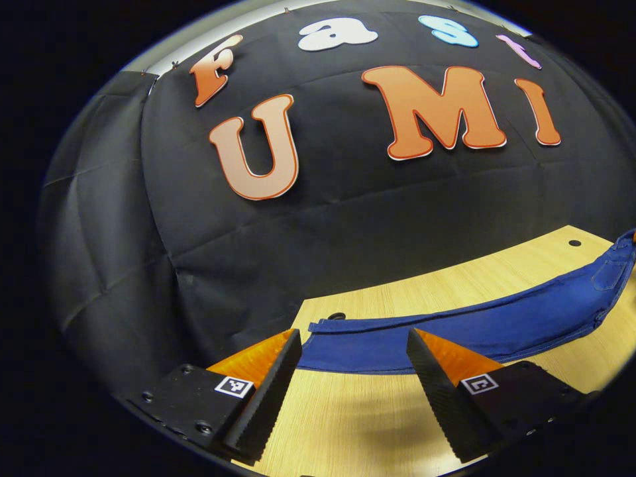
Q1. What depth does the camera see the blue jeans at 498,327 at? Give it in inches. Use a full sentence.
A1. Seen from the camera, the blue jeans at 498,327 lies at a depth of 11.1 in.

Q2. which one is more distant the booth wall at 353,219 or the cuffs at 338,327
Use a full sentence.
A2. Of the booth wall at 353,219 and the cuffs at 338,327, the camera is farther from the booth wall.

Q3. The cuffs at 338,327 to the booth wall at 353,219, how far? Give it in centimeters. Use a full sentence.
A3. The cuffs at 338,327 and the booth wall at 353,219 are 33.9 cm apart.

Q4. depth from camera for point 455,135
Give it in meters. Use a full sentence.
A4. Point 455,135 has a depth from the camera of 0.395 m.

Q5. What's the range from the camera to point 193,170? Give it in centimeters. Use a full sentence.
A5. The distance between the lens and point 193,170 is 60.2 cm.

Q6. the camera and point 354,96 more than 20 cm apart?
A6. Yes

